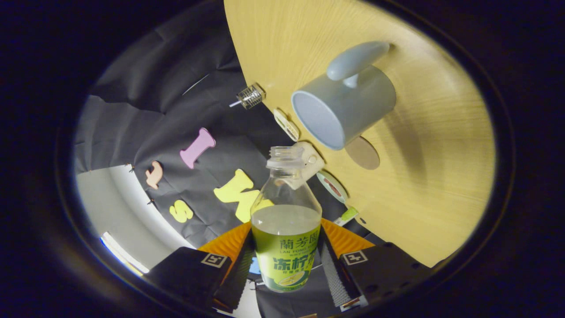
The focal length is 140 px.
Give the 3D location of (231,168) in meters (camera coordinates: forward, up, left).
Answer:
(0.807, -0.042, 0.332)

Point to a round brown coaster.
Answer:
[363, 153]

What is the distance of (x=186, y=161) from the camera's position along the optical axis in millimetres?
792

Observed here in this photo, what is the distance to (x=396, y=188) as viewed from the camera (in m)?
0.219

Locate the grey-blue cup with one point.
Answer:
[348, 103]

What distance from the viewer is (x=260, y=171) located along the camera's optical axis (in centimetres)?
81.6

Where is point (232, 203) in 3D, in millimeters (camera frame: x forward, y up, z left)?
(846, -314, 354)

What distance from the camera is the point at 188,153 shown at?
78.2cm

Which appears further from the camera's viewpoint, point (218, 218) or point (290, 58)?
point (218, 218)

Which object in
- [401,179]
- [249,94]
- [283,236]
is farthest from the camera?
[249,94]

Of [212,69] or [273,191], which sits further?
[212,69]

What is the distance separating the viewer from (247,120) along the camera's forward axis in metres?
0.759

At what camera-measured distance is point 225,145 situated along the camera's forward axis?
780 millimetres

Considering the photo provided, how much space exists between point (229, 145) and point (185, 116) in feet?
1.403

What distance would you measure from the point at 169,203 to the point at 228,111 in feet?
3.211

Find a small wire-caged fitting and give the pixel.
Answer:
[250, 95]

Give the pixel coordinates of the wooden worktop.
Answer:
(442, 185)

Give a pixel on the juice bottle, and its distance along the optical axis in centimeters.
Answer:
[286,229], 9.0 centimeters

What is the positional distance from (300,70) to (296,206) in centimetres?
25.9

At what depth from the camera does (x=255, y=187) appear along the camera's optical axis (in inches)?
32.85

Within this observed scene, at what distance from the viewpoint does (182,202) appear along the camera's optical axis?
2.625 feet

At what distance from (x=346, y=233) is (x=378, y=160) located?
0.193 metres
